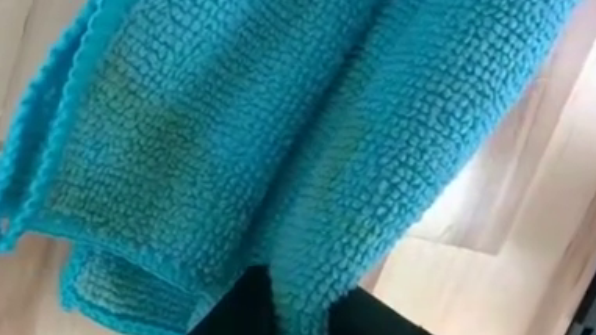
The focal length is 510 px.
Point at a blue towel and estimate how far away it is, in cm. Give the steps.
Location: (301, 284)
Endpoints: (83, 8), (438, 193)
Size in the image = √((438 - 83)² + (193 - 8)²) = 400 px
True size ≈ 7.3 cm
Distance from the camera = focal length · true size / size in the image = 510 · 7.3 / 400 = 9.3 cm
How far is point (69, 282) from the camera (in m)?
0.11
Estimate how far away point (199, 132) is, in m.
0.10
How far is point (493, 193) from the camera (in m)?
0.15
